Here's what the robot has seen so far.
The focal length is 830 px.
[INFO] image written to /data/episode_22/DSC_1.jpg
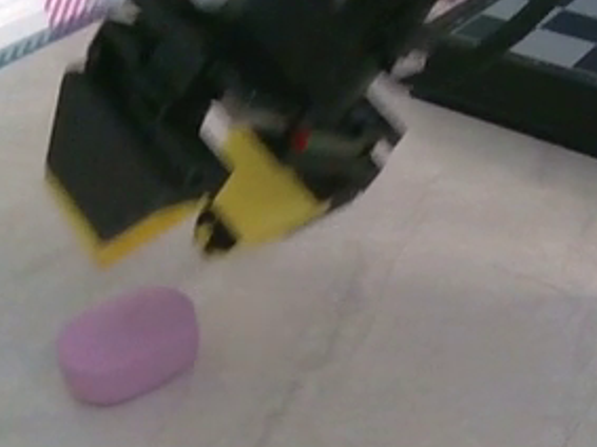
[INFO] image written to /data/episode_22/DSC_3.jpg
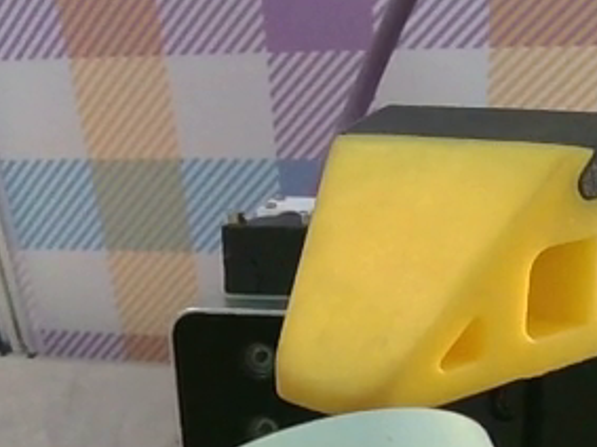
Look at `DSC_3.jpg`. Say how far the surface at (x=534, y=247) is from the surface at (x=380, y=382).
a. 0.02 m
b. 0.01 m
a
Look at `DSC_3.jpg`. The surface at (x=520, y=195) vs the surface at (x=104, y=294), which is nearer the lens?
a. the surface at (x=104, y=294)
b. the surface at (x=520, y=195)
b
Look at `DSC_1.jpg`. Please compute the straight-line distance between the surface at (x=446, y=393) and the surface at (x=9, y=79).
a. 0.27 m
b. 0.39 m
b
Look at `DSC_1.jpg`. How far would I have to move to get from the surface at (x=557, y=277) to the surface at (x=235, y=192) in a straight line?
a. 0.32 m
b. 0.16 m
b
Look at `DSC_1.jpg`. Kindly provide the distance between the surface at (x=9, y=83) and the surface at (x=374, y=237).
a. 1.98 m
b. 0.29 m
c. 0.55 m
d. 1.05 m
b
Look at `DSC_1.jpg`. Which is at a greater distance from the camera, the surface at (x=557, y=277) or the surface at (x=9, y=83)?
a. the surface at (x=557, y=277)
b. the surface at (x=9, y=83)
b
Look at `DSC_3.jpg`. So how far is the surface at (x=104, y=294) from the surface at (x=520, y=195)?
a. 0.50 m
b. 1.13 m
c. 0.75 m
c
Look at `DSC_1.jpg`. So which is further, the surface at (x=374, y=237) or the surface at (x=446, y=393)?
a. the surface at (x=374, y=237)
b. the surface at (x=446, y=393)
a
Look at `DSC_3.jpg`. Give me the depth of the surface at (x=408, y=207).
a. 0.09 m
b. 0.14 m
a
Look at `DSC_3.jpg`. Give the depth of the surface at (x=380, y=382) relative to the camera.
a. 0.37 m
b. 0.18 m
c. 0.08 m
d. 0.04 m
c
